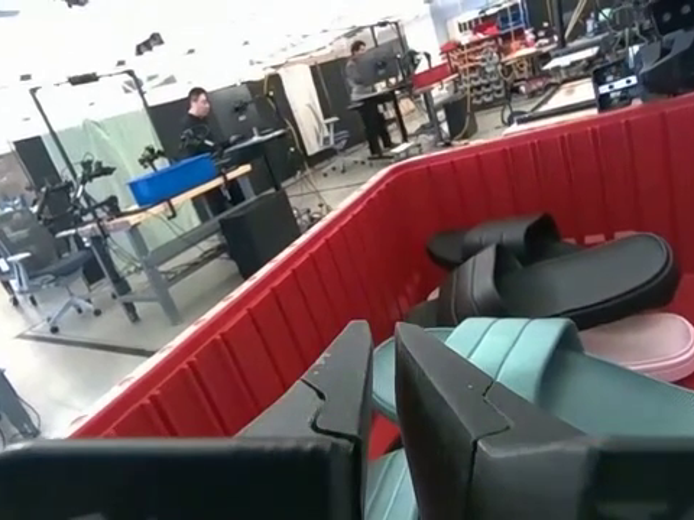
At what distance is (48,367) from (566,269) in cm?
424.9

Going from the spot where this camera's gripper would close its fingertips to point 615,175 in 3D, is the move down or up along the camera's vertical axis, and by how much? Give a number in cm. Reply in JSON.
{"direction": "up", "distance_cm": 11.6}

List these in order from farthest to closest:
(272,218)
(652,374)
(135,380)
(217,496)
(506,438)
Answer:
(272,218) > (652,374) > (135,380) > (506,438) > (217,496)

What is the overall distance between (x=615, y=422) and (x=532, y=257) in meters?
0.235

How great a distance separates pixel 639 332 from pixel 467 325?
0.197 meters

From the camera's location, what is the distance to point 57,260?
15.091ft

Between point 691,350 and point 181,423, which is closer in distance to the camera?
point 181,423

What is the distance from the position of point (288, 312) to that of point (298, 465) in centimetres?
35.4

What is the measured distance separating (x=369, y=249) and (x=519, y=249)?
160mm

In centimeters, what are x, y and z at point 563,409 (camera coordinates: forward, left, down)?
(30.4, -14.1, 9.8)

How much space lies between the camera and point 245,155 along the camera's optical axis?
4470 millimetres

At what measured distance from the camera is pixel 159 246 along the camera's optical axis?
371.4cm

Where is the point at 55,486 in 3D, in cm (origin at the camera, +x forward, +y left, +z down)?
(3.5, 2.2, 1.7)

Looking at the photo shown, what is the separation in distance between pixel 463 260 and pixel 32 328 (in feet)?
17.223

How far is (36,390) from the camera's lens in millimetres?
3338

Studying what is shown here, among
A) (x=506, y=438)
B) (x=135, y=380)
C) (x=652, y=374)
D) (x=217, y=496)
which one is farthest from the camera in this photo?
(x=652, y=374)

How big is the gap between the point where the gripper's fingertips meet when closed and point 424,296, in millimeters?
525

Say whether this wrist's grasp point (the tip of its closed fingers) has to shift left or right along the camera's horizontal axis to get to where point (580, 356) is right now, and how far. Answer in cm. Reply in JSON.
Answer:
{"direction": "right", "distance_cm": 15.0}

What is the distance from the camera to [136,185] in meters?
3.476

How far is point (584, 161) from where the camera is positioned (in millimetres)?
536

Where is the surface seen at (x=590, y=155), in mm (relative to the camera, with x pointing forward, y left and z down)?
(530, -276, -119)

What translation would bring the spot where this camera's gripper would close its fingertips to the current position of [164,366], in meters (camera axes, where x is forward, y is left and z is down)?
(0.177, 0.122, 0.045)

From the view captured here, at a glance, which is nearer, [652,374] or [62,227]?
[652,374]

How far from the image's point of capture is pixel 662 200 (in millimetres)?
514

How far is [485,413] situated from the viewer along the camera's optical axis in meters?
0.064

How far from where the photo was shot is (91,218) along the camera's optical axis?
3.640 m
